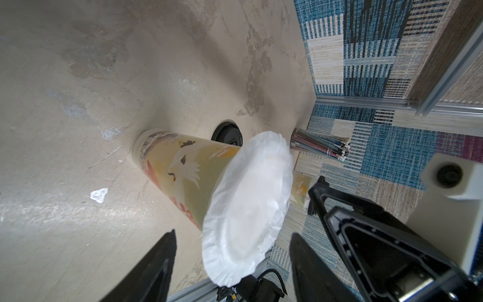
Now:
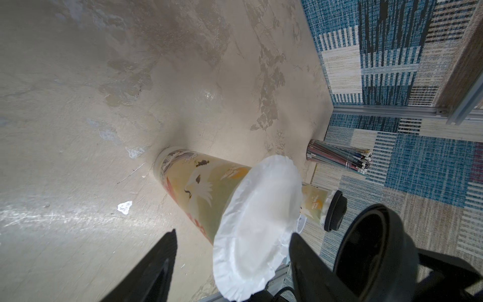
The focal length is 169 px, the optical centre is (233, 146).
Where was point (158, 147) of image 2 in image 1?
[136, 129]
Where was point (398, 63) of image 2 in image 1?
[378, 55]
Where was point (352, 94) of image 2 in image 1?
[334, 85]
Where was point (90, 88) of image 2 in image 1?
[49, 53]
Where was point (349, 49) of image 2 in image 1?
[333, 39]
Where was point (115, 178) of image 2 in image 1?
[85, 162]
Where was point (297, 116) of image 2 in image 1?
[283, 104]
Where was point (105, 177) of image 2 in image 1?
[73, 161]
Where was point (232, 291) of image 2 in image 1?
[222, 276]
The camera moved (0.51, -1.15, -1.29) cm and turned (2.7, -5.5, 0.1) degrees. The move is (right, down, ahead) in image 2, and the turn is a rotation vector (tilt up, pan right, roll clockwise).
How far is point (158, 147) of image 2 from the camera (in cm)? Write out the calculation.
Match in image 1: (136, 129)
Lens distortion: small
Corrected for the turn = (136, 129) rotated by (-2.7, 5.5, -0.1) degrees = (157, 138)
Shift in y = 138 - 147 = -9 px, too small to triangulate
Depth by eye ~ 23.7 cm
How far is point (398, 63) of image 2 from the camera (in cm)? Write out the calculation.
Match in image 1: (378, 55)
Lens distortion: small, but non-square pixels can throw off triangulation
Depth by eye ~ 52.1 cm
